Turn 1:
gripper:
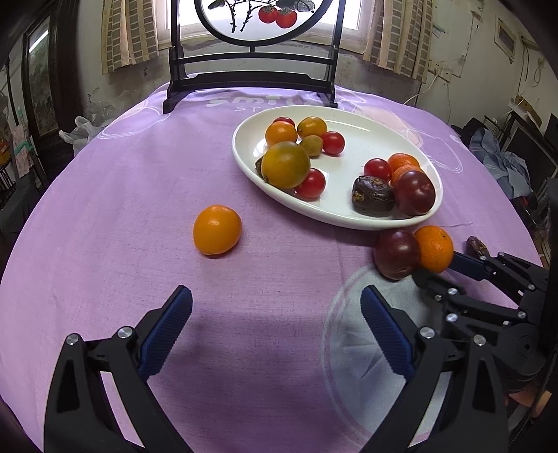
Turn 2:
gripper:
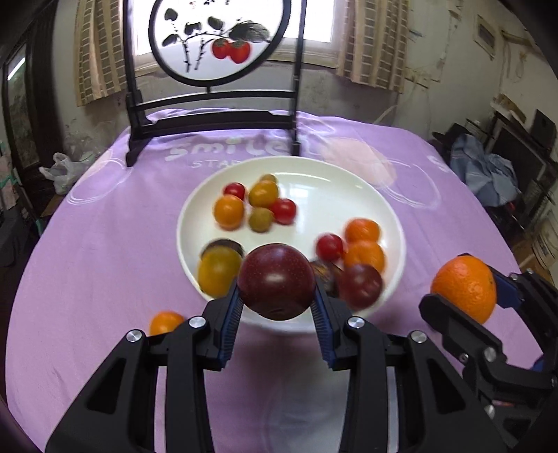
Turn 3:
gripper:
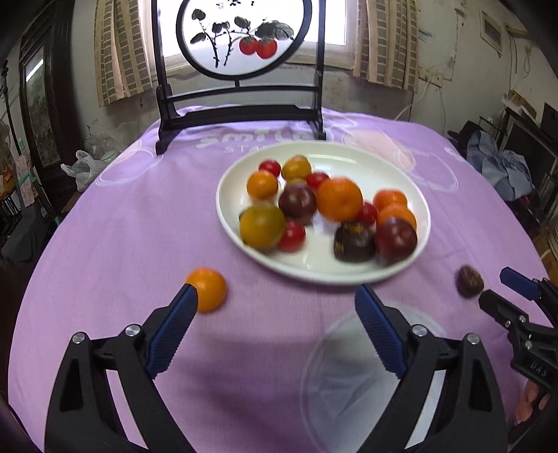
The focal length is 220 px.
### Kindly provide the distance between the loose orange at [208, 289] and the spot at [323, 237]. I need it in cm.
Approximately 12.7 cm

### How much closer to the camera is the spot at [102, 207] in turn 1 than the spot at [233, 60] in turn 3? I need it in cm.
15.2 cm

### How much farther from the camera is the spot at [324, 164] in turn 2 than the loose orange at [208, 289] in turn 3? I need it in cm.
15.0 cm

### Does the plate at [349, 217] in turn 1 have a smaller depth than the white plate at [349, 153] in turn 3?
Yes

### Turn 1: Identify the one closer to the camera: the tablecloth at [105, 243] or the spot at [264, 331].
The spot at [264, 331]

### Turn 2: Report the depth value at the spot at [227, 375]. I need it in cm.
Approximately 14.8 cm

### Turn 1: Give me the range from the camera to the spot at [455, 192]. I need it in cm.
Approximately 24.9 cm

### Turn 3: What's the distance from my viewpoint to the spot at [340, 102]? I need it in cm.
Approximately 92.6 cm

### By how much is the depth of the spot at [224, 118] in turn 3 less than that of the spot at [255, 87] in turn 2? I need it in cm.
44.0 cm

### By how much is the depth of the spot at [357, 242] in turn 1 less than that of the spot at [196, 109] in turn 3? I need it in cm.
35.8 cm

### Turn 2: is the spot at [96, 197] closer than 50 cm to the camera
Yes

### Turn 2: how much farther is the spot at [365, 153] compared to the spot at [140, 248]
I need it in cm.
Approximately 17.3 cm

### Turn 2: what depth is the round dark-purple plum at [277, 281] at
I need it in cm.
Approximately 9.6 cm

